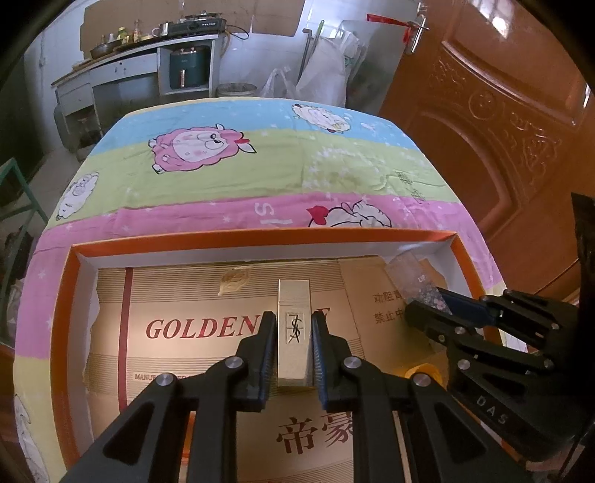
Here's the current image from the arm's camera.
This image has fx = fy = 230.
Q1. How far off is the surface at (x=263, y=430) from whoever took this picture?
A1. 9.5 centimeters.

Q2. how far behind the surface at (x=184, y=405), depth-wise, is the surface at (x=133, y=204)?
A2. 9.8 centimeters.

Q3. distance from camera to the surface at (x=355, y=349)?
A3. 12.8 centimeters.

